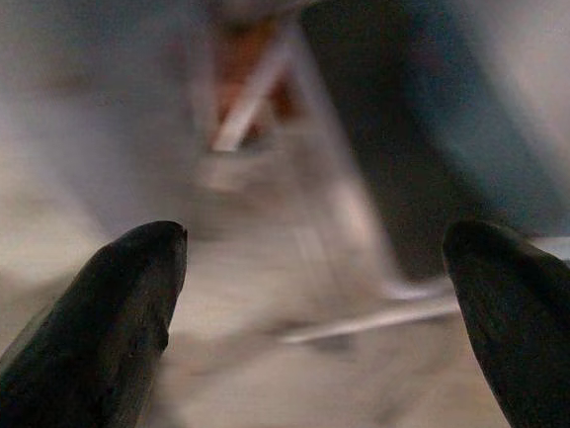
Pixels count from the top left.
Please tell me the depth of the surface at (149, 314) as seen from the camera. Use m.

Close to 0.077 metres.

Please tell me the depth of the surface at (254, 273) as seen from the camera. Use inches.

Looks like 30.6 inches.

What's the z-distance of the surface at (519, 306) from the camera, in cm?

Close to 7.1 centimetres.

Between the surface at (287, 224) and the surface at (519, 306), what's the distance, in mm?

I'd say 745 millimetres.

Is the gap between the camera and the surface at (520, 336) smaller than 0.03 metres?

Nope.

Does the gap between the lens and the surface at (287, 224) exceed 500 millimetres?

Yep.

